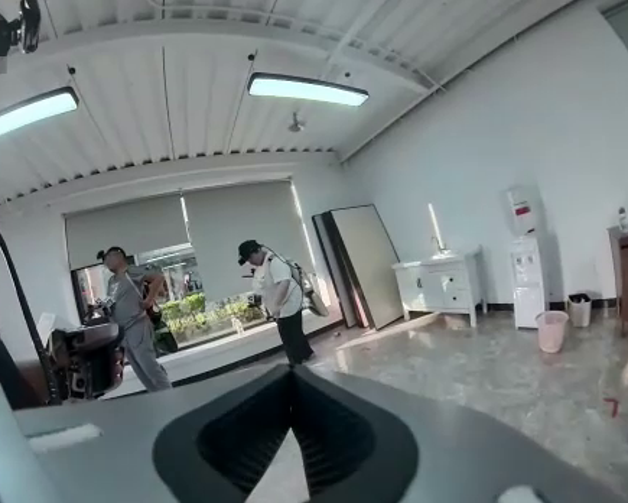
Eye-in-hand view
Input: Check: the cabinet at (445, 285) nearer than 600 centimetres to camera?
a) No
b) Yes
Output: b
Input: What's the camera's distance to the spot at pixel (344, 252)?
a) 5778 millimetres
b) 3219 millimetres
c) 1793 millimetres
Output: b
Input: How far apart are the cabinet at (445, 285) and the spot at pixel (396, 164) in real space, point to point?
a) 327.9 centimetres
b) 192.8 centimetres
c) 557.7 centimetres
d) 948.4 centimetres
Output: b
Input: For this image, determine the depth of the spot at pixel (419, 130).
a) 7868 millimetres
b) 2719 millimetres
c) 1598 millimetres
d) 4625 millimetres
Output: b
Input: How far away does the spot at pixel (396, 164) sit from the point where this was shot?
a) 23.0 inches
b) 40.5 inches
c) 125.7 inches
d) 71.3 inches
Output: c
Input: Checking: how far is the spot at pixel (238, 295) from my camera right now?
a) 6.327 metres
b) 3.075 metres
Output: b
